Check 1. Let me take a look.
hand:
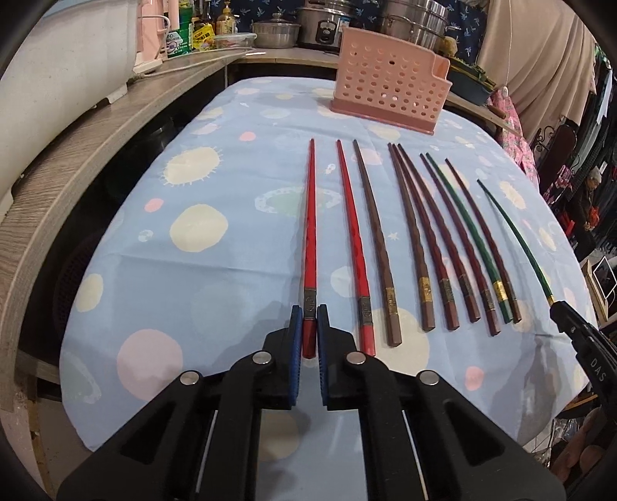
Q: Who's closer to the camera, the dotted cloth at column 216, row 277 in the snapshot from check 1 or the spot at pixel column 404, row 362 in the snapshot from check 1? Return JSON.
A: {"result": "spot at pixel column 404, row 362 in the snapshot from check 1"}
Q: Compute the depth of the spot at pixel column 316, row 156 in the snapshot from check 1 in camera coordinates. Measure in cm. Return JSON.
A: {"result_cm": 24.1}
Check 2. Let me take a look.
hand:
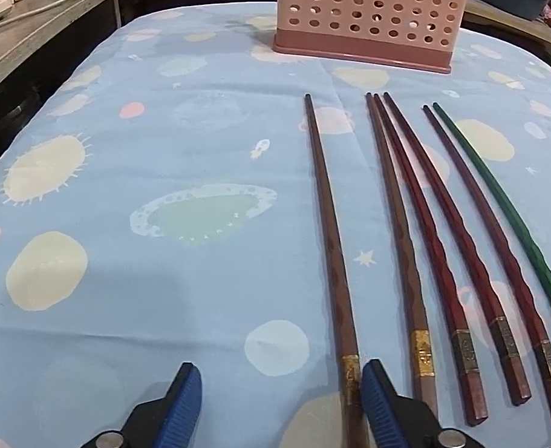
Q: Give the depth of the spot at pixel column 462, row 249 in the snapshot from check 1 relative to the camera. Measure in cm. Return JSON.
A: {"result_cm": 18.8}
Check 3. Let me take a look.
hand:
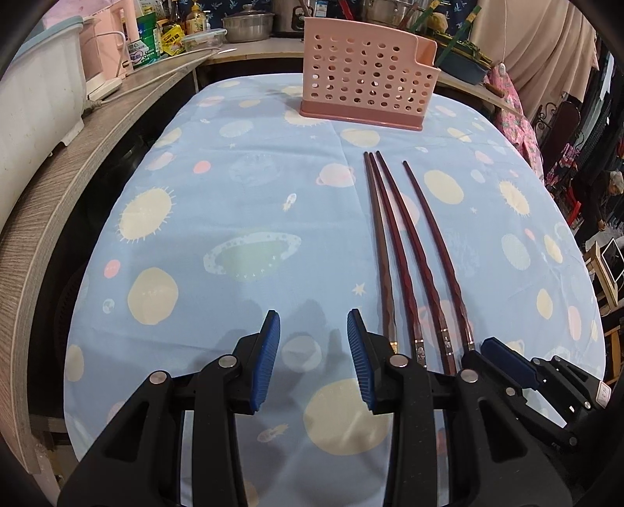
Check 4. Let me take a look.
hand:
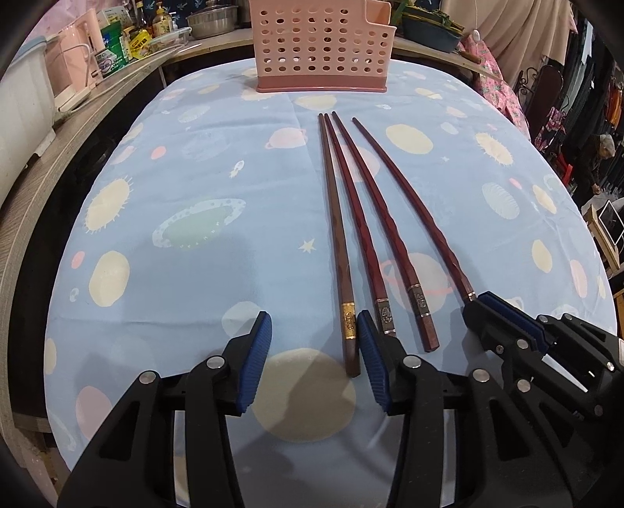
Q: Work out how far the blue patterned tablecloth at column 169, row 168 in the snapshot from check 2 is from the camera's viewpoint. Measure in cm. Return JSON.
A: {"result_cm": 21.0}
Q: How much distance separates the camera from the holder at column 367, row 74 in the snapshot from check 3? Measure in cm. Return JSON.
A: {"result_cm": 23.6}
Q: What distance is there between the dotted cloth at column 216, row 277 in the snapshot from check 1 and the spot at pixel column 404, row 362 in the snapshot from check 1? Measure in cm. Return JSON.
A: {"result_cm": 13.3}
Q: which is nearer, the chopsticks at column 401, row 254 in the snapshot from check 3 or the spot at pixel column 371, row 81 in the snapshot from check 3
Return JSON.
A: {"result": "chopsticks at column 401, row 254 in the snapshot from check 3"}
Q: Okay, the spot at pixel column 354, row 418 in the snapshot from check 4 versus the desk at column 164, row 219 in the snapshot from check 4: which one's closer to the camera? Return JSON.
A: {"result": "spot at pixel column 354, row 418 in the snapshot from check 4"}
